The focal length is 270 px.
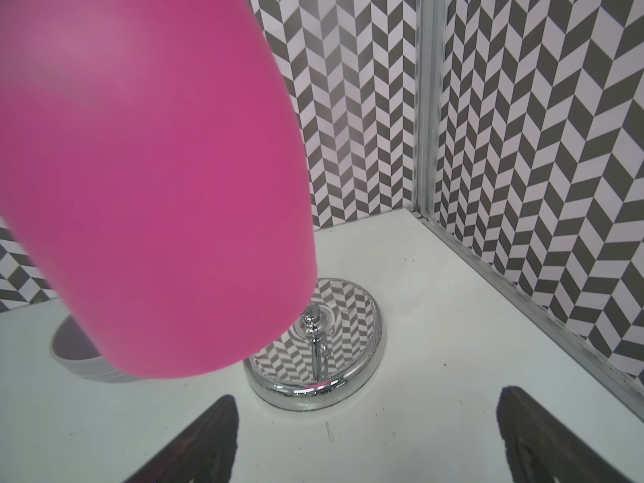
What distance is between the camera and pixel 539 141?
29.1cm

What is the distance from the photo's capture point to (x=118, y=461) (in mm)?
228

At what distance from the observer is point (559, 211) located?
28.1 centimetres

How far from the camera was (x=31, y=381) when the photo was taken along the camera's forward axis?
310 mm

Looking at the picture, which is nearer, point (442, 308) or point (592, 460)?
point (592, 460)

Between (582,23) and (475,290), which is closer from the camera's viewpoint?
(582,23)

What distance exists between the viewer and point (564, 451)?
0.185ft

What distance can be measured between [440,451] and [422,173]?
43.9 centimetres

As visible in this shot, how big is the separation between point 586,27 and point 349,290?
13.07 inches

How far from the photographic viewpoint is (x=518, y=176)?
32.8 centimetres

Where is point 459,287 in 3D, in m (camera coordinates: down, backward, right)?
(0.058, -0.340, 0.184)

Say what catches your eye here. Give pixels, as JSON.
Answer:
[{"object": "pink wine glass", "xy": [134, 188]}, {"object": "grey bowl", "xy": [79, 360]}, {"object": "chrome rack", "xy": [317, 364]}]

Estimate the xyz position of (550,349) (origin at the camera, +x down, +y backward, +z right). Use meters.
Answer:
(0.105, -0.253, 0.238)

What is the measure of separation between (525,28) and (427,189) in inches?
10.76

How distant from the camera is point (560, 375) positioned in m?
0.231

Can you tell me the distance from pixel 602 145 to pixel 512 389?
0.863 ft

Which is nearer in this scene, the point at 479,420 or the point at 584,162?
the point at 479,420

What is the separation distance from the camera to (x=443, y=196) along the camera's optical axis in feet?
1.646
